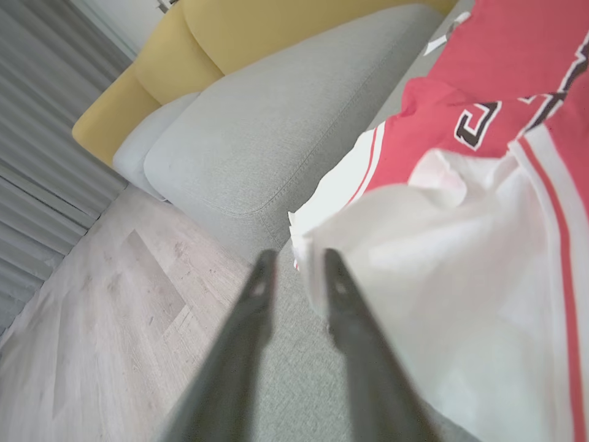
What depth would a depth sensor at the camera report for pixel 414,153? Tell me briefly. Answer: It's 8.8 inches away.
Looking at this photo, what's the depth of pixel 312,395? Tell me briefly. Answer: The depth is 6.7 inches.
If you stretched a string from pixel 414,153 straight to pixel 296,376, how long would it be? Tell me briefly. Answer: Just about 7.0 inches.
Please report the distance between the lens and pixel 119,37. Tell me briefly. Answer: Approximately 101.9 inches.
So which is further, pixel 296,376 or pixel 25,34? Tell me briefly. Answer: Pixel 25,34 is the more distant one.
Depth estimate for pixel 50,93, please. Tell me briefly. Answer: 102.6 inches or so.
